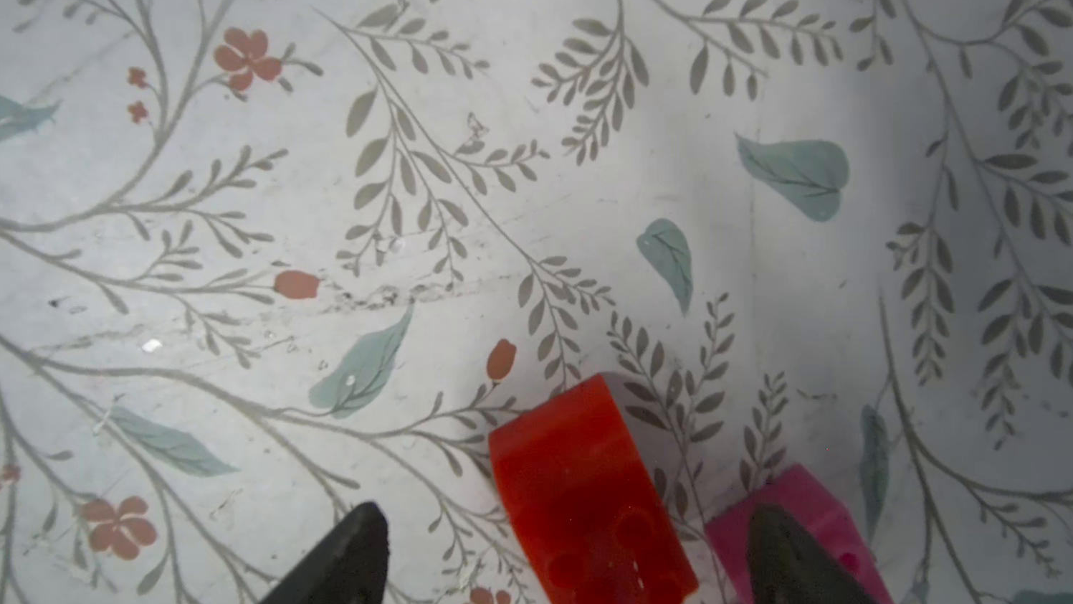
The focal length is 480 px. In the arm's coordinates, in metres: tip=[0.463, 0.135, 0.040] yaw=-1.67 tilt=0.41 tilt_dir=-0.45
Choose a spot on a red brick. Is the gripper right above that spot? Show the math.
Red brick: at (576, 470)
Going straight down, the gripper lands at: (568, 498)
Offset right in the image ≈ 0.002 m
Offset up in the image ≈ 0.005 m
Image right, in the arm's axes = (cos(yaw), sin(yaw)) = (cos(-1.67), sin(-1.67)) = (-0.099, -0.995)
Image up, in the arm's axes = (-sin(yaw), cos(yaw)) = (0.995, -0.099)
Move = offset right × image right + offset up × image up = 0.002 × (-0.099, -0.995) + 0.005 × (0.995, -0.099) = (0.005, -0.002) m
Goal = tip + move = (0.463, 0.135) + (0.005, -0.002) = (0.468, 0.133) m
Length of the move = √(0.005² + (-0.002)²) = 0.005 m
Lined up (within 0.02 m)? 0.005 < 0.02, so yes
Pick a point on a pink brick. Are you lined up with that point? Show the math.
Pink brick: at (823, 506)
Going straight down, the gripper lands at: (568, 498)
Offset right in the image ≈ 0.063 m
Offset up in the image ≈ -0.007 m
Image right, in the arm's axes = (cos(yaw), sin(yaw)) = (cos(-1.67), sin(-1.67)) = (-0.099, -0.995)
Image up, in the arm's axes = (-sin(yaw), cos(yaw)) = (0.995, -0.099)
Move = offset right × image right + offset up × image up = 0.063 × (-0.099, -0.995) + (-0.007) × (0.995, -0.099) = (-0.013, -0.062) m
Goal = tip + move = (0.463, 0.135) + (-0.013, -0.062) = (0.450, 0.073) m
Length of the move = √((-0.013)² + (-0.062)²) = 0.063 m
Lined up (within 0.02 m)? 0.063 ≥ 0.02, so no
